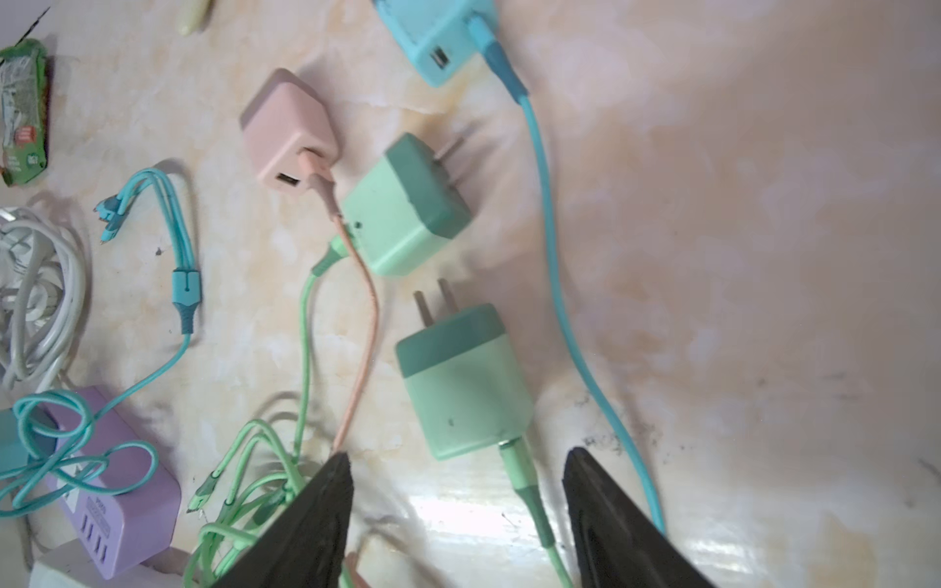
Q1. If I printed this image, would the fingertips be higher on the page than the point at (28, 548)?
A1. Yes.

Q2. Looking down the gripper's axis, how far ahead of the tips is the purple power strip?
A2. Around 59 mm.

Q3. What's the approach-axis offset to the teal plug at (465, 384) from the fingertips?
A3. Around 30 mm.

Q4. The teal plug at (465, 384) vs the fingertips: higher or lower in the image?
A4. Higher.

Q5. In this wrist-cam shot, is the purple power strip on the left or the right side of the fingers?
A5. Left.

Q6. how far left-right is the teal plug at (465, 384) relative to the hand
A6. Right by 5 mm.

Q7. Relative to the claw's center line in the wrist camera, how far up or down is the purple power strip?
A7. Down by 134 mm.

